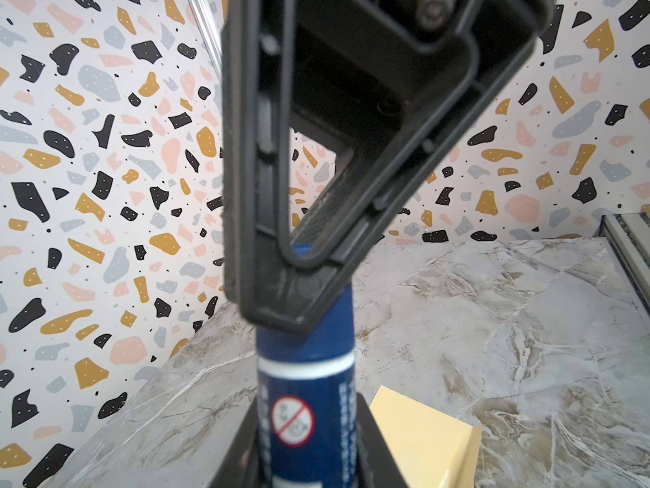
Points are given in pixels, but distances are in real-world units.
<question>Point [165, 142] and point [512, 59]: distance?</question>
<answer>The distance is about 65.9 cm.</answer>
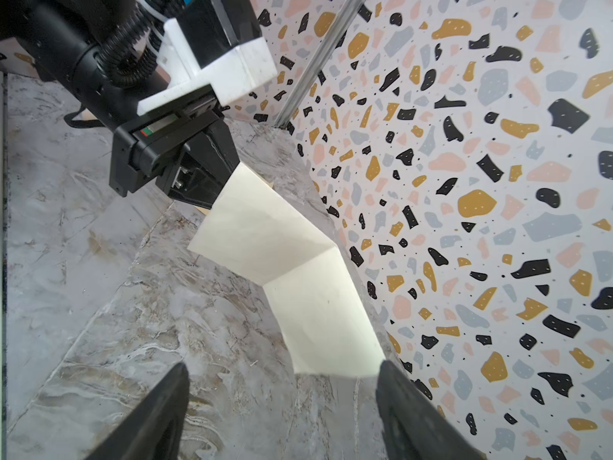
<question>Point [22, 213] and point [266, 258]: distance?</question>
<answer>The distance is about 41.3 cm.</answer>
